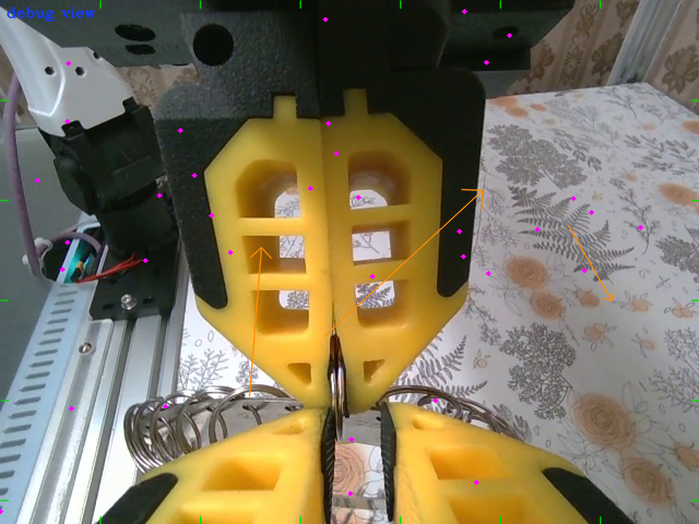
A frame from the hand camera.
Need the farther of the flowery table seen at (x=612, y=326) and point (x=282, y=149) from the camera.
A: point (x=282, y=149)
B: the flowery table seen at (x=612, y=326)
B
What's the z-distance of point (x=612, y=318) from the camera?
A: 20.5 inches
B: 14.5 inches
B
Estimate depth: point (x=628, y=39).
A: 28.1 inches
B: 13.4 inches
A
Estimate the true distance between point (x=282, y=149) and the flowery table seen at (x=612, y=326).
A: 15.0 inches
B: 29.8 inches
A
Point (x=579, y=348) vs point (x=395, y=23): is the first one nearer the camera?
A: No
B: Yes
A
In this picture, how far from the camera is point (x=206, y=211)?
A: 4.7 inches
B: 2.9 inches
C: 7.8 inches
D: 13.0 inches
B
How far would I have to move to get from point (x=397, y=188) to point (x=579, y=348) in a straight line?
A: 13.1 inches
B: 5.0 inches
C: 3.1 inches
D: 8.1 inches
A
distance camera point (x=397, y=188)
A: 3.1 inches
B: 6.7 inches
A
